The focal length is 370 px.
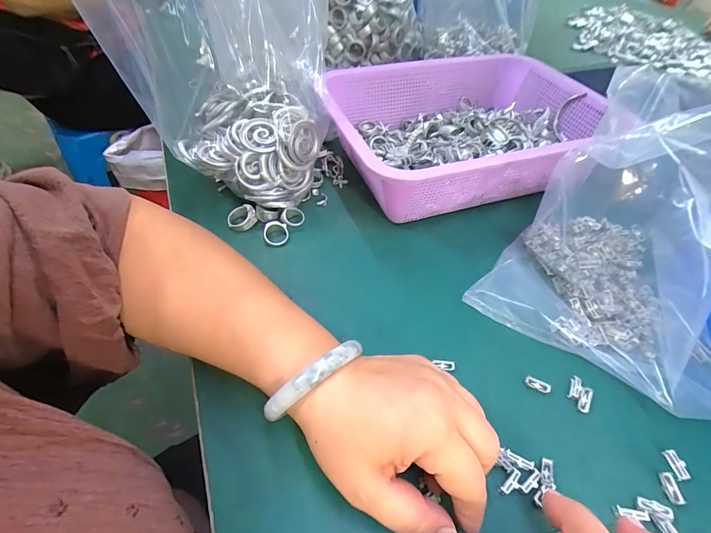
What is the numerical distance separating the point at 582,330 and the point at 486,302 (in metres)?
0.075

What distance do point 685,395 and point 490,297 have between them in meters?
0.139

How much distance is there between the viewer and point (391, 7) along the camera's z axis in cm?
50.3

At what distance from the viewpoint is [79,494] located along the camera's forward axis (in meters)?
0.166

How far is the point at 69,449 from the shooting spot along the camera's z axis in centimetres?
17.9

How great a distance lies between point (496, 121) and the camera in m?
0.424

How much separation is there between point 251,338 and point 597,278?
28.2 cm

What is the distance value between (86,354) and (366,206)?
26.7 cm

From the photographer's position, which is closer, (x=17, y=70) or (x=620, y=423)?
(x=620, y=423)

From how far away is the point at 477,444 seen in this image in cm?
18.6

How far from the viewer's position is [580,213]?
34.7 cm

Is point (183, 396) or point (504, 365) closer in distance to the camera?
point (504, 365)

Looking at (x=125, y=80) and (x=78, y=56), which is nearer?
(x=125, y=80)

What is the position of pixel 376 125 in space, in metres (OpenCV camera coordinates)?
(0.026, -0.174, 0.452)

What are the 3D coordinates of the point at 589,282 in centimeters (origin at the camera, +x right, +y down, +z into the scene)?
(19.4, 1.3, 30.5)

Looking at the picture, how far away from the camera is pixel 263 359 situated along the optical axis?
20.6 centimetres

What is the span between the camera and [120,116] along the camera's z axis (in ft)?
2.800

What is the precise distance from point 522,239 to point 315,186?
0.726 ft

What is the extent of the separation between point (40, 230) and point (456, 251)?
12.01 inches

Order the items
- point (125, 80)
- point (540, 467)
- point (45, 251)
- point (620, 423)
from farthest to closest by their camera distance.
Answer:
point (125, 80) → point (620, 423) → point (540, 467) → point (45, 251)

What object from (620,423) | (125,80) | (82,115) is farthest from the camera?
(82,115)

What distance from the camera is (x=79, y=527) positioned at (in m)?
0.157

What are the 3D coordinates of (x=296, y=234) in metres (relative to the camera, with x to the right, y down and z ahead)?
(-0.058, -0.031, 0.361)
